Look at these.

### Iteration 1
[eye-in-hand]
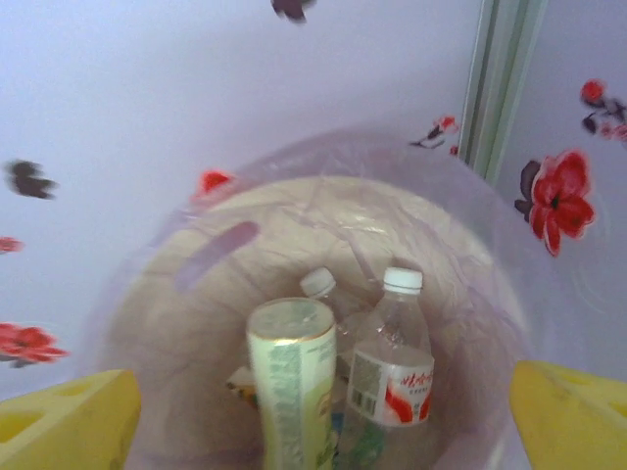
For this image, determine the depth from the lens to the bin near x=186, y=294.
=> ~31.9 centimetres
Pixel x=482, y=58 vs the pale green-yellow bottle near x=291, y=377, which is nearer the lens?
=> the pale green-yellow bottle near x=291, y=377
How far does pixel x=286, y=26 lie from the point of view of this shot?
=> ~28.6 centimetres
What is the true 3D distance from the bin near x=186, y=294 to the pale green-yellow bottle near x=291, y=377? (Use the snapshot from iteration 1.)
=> ~11.7 centimetres
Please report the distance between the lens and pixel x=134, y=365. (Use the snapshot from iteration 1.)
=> ~26.7 centimetres

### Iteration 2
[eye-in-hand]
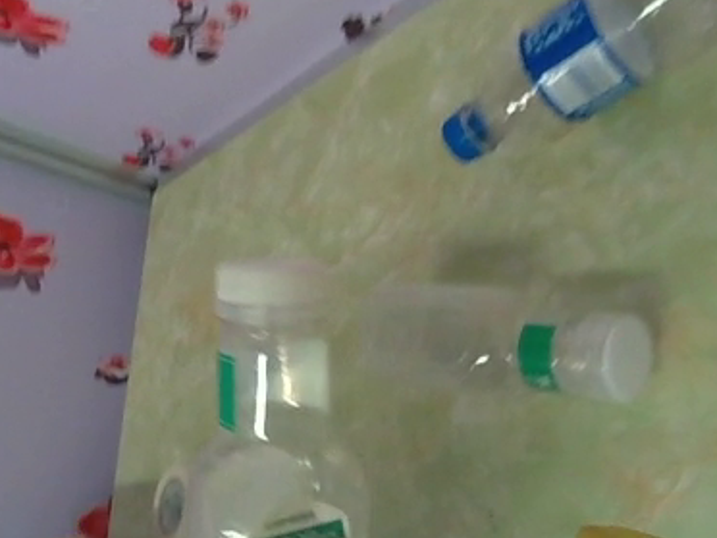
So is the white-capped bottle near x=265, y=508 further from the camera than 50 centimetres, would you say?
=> no
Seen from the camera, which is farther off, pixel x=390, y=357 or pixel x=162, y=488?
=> pixel x=162, y=488

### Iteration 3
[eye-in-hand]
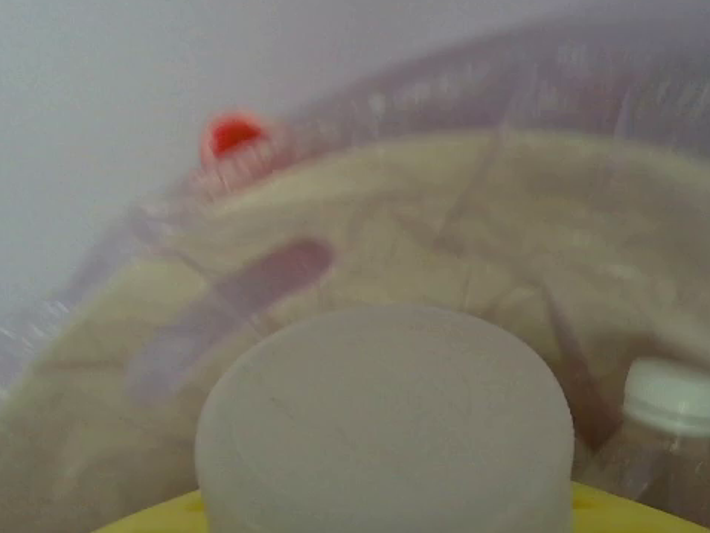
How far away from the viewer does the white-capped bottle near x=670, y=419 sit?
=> ~18.9 centimetres
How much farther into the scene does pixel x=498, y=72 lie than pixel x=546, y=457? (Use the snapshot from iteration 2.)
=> ~6.0 centimetres
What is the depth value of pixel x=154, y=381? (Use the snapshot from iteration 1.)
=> ~28.6 centimetres
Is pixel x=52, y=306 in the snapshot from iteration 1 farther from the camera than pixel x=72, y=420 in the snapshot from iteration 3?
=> yes
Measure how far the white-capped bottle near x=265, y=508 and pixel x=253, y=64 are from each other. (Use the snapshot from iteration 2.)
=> ~53.6 centimetres
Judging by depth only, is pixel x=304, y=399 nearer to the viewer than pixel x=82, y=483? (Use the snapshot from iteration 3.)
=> yes
